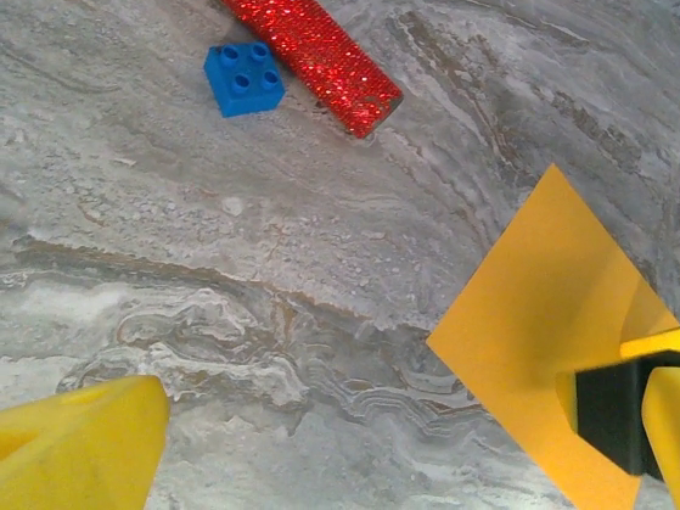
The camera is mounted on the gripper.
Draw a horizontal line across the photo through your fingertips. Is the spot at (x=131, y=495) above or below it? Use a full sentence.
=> The spot at (x=131, y=495) appears below the fingertips in the photo.
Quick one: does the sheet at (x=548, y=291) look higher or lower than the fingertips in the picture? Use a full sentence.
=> In the picture, the sheet at (x=548, y=291) appears higher than the fingertips.
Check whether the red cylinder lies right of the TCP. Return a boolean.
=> False
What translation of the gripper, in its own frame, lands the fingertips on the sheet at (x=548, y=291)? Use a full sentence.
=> The gripper should go 10.7 centimetres right, 12.6 centimetres down and 22.3 centimetres forward.
